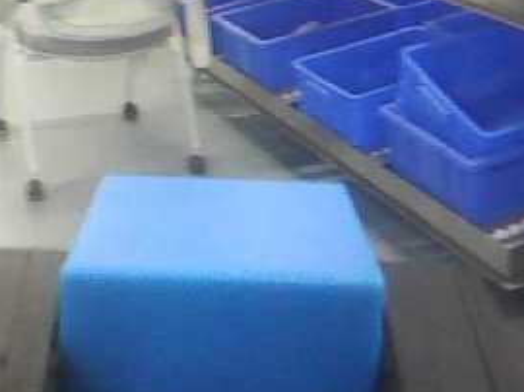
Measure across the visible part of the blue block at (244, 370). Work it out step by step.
Physical size ≈ 3.0 cm
Edges: (65, 362), (377, 376)
Size in the image = √((377 - 65)² + (376 - 362)²) = 312 px
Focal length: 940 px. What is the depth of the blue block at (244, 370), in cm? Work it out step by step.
Depth = focal length × physical size / size in the image = 940 × 3.0 / 312 = 9.0 cm
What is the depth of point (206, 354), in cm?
9.2
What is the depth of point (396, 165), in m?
2.212
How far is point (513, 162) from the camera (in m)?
1.944
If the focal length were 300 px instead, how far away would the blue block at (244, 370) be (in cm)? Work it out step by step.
Depth = focal length × physical size / size in the image = 300 × 3.0 / 312 = 2.9 cm
